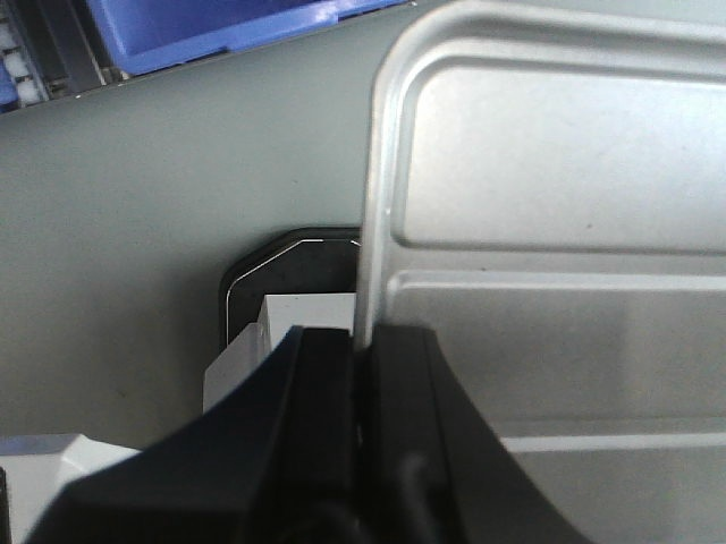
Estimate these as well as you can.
Q1. How much more remote from the camera is pixel (56,337) than pixel (427,73)?
Options: 92.2 centimetres | 175.9 centimetres
A1. 92.2 centimetres

Q2. Which of pixel (625,56) and pixel (517,413) is the camera farther from?
Options: pixel (625,56) | pixel (517,413)
A2. pixel (517,413)

Q3. dist pixel (525,198) to pixel (517,413)?
Options: 5.2 centimetres | 3.4 centimetres | 2.2 centimetres
A3. 5.2 centimetres

Q4. Which is at a greater distance from the camera, pixel (525,198) or pixel (260,85)?
Options: pixel (525,198) | pixel (260,85)
A4. pixel (260,85)

Q5. What is the distance between the camera and pixel (542,245)?
Options: 11.8 centimetres | 25.8 centimetres
A5. 11.8 centimetres

Q6. how far between pixel (625,56) and pixel (260,85)
Options: 35.8 centimetres | 22.5 centimetres | 56.9 centimetres | 90.5 centimetres
A6. 90.5 centimetres

Q7. How far is pixel (542,245) from pixel (427,73)?
Options: 10.8 centimetres | 4.3 centimetres | 6.9 centimetres
A7. 4.3 centimetres

